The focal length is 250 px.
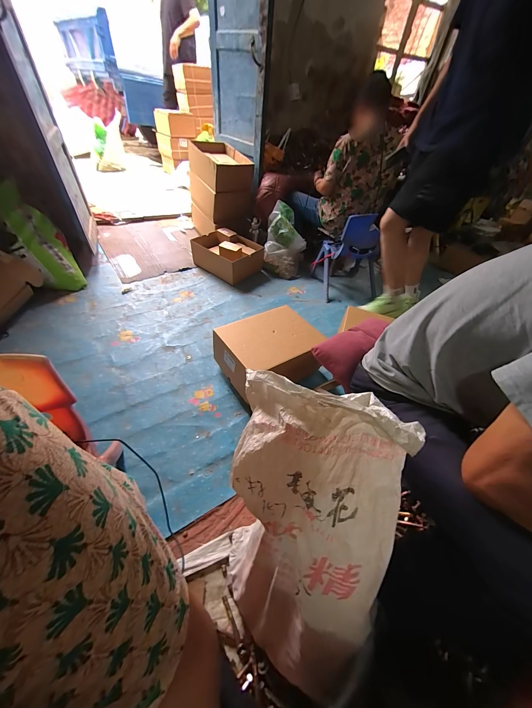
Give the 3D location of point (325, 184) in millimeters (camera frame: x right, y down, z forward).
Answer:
(350, -992, 1478)

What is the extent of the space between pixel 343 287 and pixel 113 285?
1437mm

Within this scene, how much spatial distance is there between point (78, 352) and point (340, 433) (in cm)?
123.2

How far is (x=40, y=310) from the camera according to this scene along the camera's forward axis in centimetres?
123.8

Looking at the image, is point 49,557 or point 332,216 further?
point 332,216

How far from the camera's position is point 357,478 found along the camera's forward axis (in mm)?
337

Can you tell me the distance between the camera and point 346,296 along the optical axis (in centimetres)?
166.8

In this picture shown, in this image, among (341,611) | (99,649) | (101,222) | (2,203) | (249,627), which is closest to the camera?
(99,649)

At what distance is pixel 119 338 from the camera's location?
1208mm

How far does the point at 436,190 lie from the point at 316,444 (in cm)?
113.4

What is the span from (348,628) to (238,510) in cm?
43.0

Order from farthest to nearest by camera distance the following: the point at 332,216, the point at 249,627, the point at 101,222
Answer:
the point at 101,222, the point at 332,216, the point at 249,627

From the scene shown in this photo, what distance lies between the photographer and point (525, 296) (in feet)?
1.13

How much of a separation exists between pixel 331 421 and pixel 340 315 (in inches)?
50.87

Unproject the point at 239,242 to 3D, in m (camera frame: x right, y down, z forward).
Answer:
(-0.171, -0.727, 1.648)

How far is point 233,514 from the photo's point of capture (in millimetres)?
769

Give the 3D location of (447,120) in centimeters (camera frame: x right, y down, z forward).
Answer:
(67.5, -87.3, 94.3)

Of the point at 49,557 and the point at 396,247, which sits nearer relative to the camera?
the point at 49,557

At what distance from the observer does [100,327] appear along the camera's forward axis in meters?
1.24

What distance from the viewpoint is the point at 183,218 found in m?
2.01

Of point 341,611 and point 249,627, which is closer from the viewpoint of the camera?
point 341,611

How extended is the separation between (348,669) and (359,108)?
2113 millimetres

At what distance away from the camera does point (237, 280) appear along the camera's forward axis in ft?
5.37
